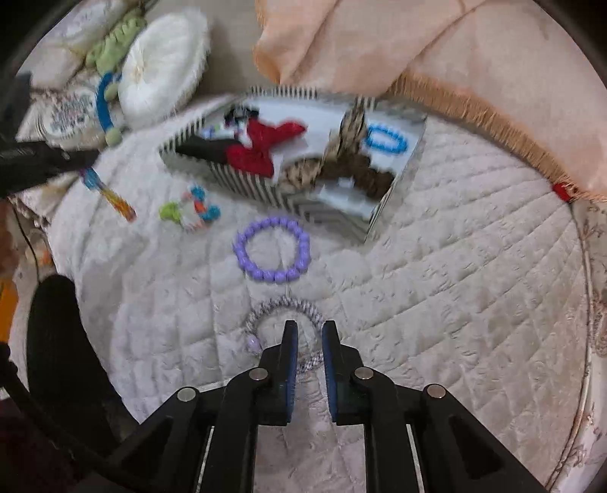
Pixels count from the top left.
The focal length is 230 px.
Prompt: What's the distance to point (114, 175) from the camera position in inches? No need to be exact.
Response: 13 in.

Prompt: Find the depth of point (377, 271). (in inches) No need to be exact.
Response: 7 in.

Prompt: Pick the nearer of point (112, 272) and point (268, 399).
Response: Point (268, 399).

